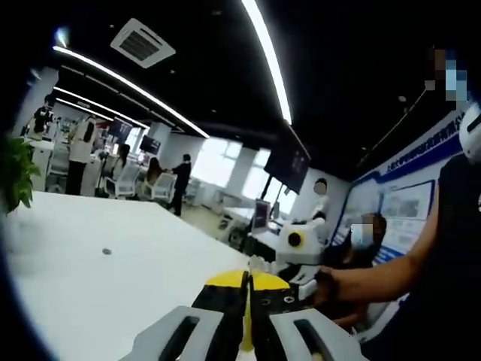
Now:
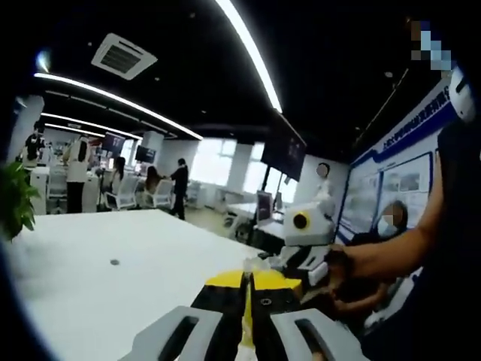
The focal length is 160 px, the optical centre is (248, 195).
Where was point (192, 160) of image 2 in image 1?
[195, 157]
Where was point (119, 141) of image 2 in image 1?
[126, 127]
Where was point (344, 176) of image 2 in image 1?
[344, 194]
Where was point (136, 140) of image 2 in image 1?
[143, 129]
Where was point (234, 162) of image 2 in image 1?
[237, 165]
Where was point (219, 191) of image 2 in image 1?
[217, 192]
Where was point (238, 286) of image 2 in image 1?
on the gripper
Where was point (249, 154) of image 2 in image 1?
[252, 159]
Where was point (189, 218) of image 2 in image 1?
[185, 215]
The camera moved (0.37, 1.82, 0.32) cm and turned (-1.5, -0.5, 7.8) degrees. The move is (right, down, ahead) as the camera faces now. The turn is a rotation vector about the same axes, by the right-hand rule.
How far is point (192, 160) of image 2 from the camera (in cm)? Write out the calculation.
In image 1: (195, 157)
Lens distortion: small
Corrected for the turn = (195, 157) rotated by (1.5, 0.5, -7.8) degrees = (191, 160)
Shift in x = 191 − 192 = -1 px, too small to triangulate
Estimated depth ≈ 513.6 cm
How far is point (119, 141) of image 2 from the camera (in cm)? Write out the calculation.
In image 1: (126, 127)
Lens distortion: too large to triangulate
Estimated depth ≈ 224.0 cm
